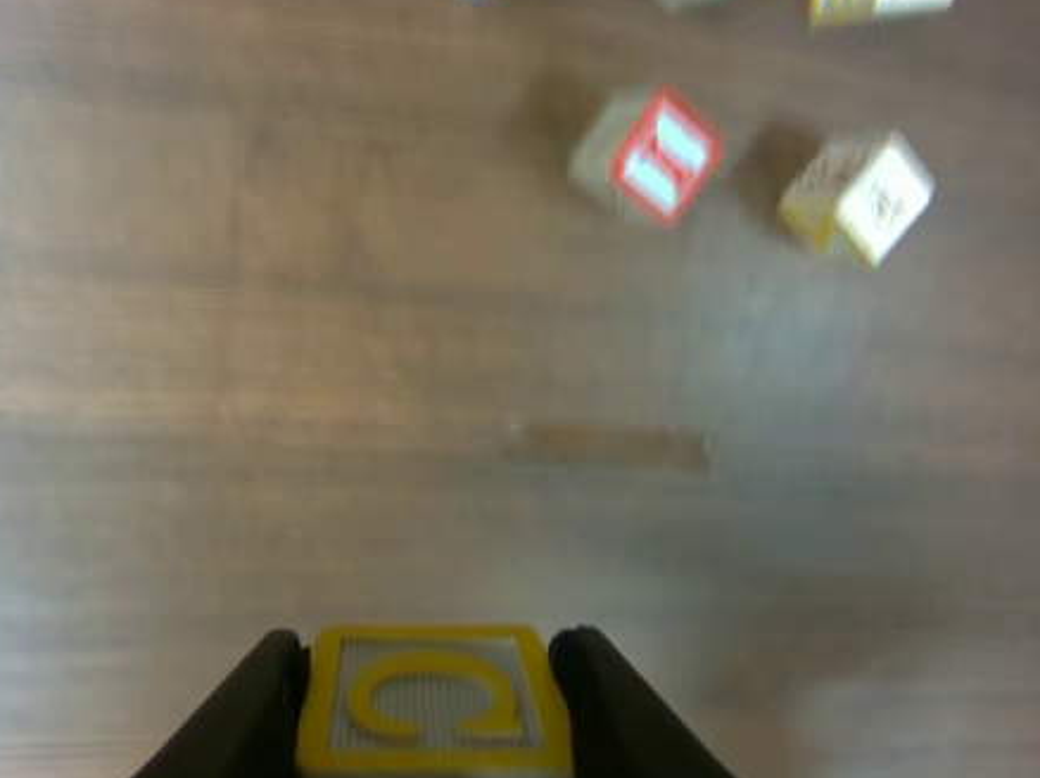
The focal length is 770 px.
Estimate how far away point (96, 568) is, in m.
0.263
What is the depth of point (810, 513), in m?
0.330
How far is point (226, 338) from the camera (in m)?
0.250
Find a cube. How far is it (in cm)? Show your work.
Position in the image: (858, 195)
Opposite edges: (816, 159), (904, 231)
Size in pixels = √((904 − 816)² + (231 − 159)²) = 114 px
True size ≈ 4.0 cm
Depth = focal length × true size ÷ size in pixels = 770 × 4.0 ÷ 114 = 27.0 cm
